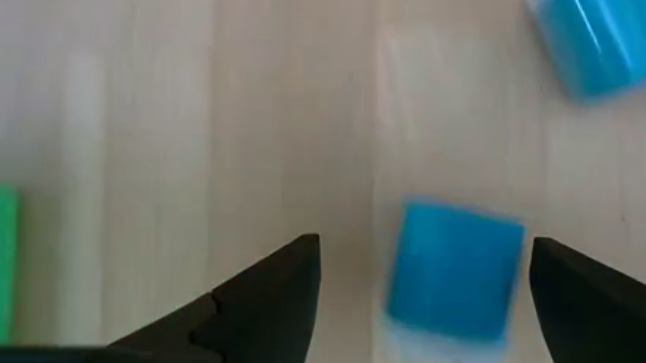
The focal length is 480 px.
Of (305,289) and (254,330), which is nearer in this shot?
(254,330)

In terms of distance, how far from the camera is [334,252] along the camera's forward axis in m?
0.133

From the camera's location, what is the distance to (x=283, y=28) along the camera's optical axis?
0.137 m

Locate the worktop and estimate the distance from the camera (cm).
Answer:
(273, 79), 13.7 cm

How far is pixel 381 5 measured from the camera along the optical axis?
13.2 cm

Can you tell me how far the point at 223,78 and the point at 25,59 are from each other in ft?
0.201

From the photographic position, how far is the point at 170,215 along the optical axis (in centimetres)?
14.2

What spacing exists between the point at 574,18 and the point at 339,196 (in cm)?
7.4

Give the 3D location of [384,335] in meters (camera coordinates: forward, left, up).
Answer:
(0.131, -0.017, -0.043)

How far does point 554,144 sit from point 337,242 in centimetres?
6.5

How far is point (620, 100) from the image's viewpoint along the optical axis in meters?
0.119

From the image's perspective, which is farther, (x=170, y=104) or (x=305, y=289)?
(x=170, y=104)

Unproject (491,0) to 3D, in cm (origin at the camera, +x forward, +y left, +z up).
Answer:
(12.6, -4.7, 5.0)

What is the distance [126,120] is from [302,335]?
8.9 cm

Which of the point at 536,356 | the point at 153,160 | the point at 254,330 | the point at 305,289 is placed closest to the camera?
the point at 254,330

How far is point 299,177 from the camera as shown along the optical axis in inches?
5.33

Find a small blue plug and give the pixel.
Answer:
(453,275)

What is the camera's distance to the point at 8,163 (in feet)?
0.498

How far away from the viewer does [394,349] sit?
130 millimetres
